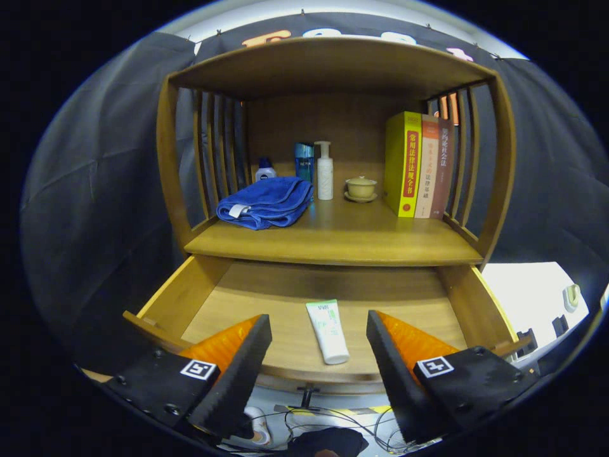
Prompt: camera to the spot at pixel (x=461, y=152) longer than camera to the spot at pixel (x=150, y=242)? Yes or no?
Response: no

Prompt: At what distance from the camera does the spot at pixel (x=426, y=143) appear?
Response: about 0.363 m

Prompt: Depth estimate for the spot at pixel (x=220, y=94), please.
Response: about 0.412 m

Prompt: Give the depth of the spot at pixel (x=304, y=106) relative to the camera.
Response: about 0.529 m

